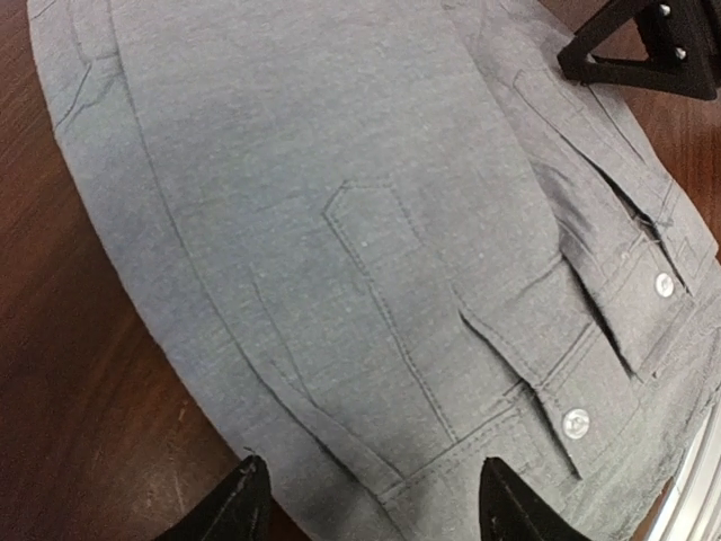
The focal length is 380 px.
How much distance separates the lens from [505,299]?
0.446 ft

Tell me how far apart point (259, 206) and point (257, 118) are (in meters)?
0.038

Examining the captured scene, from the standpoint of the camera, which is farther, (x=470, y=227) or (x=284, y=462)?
(x=470, y=227)

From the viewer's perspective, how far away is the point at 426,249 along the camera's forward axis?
0.442 ft

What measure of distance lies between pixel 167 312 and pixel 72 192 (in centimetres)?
7.4

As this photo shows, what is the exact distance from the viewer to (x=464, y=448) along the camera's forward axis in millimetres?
122

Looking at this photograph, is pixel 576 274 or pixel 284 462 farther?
pixel 576 274

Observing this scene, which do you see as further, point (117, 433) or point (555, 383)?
point (555, 383)

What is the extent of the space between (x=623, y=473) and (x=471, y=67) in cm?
20.3

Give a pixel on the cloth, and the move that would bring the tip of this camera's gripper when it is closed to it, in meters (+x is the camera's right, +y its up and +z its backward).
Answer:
(338,225), offset (-0.012, 0.073, -0.038)

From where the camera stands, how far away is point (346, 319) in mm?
124

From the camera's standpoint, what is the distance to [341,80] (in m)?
0.143

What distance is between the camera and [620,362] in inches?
5.47

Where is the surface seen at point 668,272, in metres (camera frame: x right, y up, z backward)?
(0.151, 0.005, -0.151)

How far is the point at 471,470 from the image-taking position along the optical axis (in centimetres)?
12.1

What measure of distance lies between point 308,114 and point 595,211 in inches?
5.11

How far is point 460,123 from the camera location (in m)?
0.147

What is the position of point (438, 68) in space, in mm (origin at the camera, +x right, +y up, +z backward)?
(31, 96, -151)

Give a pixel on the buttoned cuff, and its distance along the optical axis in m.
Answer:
[646, 307], 0.144 m
